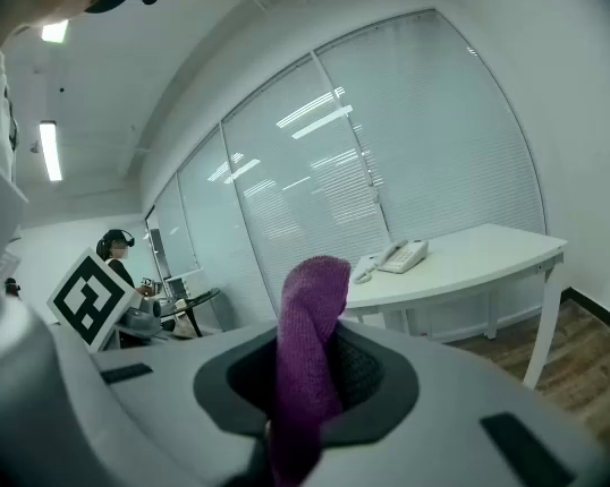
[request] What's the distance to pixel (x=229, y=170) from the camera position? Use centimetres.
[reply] Approximately 147.2 cm.
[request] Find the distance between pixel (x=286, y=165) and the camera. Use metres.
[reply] 1.224 m from the camera.
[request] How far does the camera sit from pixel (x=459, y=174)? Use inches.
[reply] It's roughly 29.3 in from the lens.
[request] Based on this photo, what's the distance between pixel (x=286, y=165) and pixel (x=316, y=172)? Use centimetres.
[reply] roughly 26.3 cm
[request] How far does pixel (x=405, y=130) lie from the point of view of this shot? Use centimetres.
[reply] It's about 82.8 cm away.
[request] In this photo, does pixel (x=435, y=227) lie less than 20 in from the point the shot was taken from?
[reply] nope
